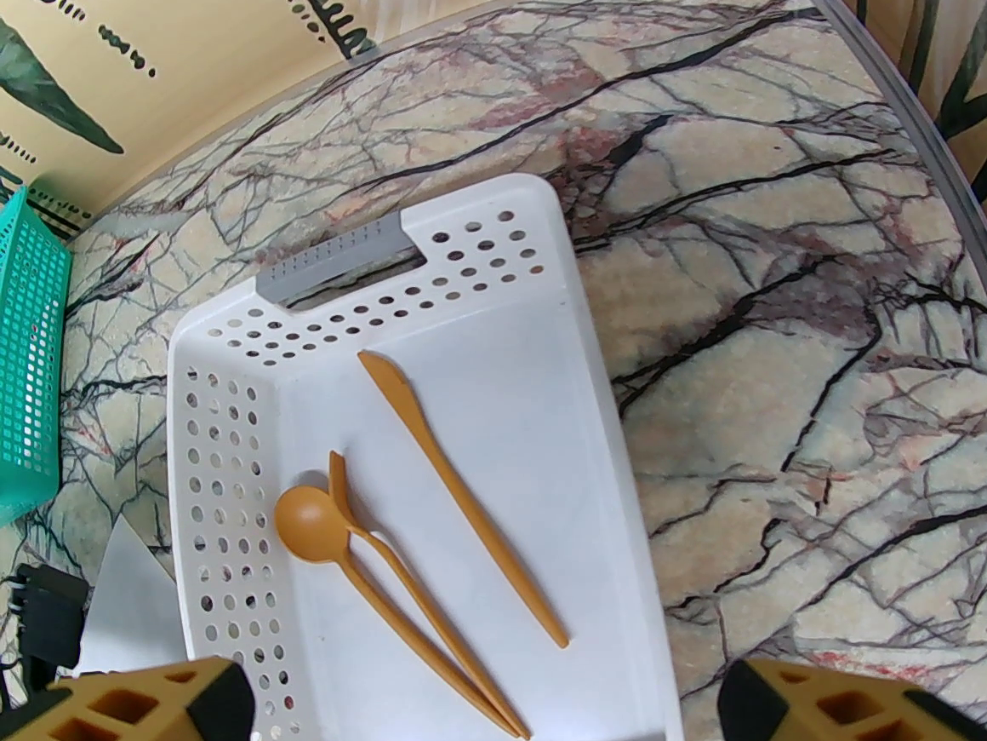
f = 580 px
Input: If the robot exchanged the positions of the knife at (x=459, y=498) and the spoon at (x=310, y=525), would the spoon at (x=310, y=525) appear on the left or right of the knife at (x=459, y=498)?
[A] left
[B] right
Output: [B] right
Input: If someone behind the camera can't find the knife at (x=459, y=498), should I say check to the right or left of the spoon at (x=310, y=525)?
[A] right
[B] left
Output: [A] right
